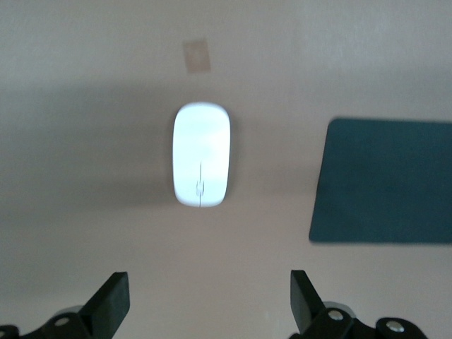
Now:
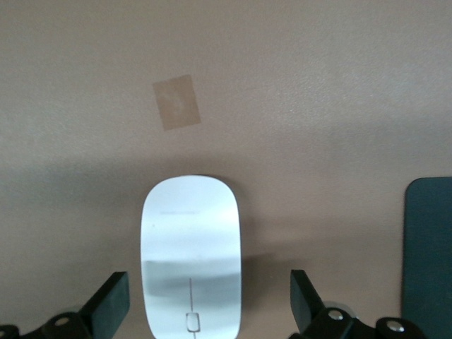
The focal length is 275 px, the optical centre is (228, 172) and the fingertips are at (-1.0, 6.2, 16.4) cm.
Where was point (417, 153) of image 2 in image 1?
[337, 102]
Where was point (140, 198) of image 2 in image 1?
[171, 115]
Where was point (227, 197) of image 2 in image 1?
[224, 119]
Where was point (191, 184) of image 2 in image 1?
[204, 110]
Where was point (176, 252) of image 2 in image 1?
[193, 148]
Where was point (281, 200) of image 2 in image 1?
[256, 124]
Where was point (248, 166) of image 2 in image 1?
[238, 101]
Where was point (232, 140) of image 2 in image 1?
[229, 83]
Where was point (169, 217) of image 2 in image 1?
[190, 128]
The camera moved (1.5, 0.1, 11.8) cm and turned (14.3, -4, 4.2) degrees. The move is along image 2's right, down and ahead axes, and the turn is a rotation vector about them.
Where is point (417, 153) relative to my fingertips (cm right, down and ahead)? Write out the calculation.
In image 1: (337, 102)
Lens distortion: small
With the camera's turn undone = (337, 102) rotated by (-14.3, 4, -4.2) degrees = (353, 163)
Parallax in x = 353 - 417 = -64 px
Pixels from centre = 353 - 228 = 125 px
Depth = (focal length · move right - pixels from centre · move ahead) / parallax = (275 · 1.5 - 125 · 11.8) / (-64) = (412.5 - 1475) / (-64) = -1062.5 / (-64) = 16.6 cm
Right of the camera = (x - centre x) · depth / focal length = (417 - 228) · 16.6 / 275 = 11.4 cm
Down from the camera = (y - centre y) · depth / focal length = (153 - 172) · 16.6 / 275 = -1.1 cm
Offset = (right, down, depth) - fingertips = (11.4, -1.1, 16.6) - (-1.0, 6.2, 16.4) = (12.4, -7.3, 0.2) cm
Would the fingertips close on that exact spot? no
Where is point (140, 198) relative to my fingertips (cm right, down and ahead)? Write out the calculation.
In image 1: (171, 115)
Lens distortion: small
With the camera's turn undone = (171, 115) rotated by (-14.3, 4, -4.2) degrees = (190, 188)
Parallax in x = 190 - 140 = 50 px
Pixels from centre = 190 - 228 = -38 px
Depth = (focal length · move right - pixels from centre · move ahead) / parallax = (275 · 1.5 - (-38) · 11.8) / 50 = (412.5 - (-448.4)) / 50 = 860.9 / 50 = 17.2 cm
Right of the camera = (x - centre x) · depth / focal length = (140 - 228) · 17.2 / 275 = -5.5 cm
Down from the camera = (y - centre y) · depth / focal length = (198 - 172) · 17.2 / 275 = 1.6 cm
Offset = (right, down, depth) - fingertips = (-5.5, 1.6, 17.2) - (-1.0, 6.2, 16.4) = (-4.5, -4.6, 0.8) cm
Would the fingertips close on that exact spot? no
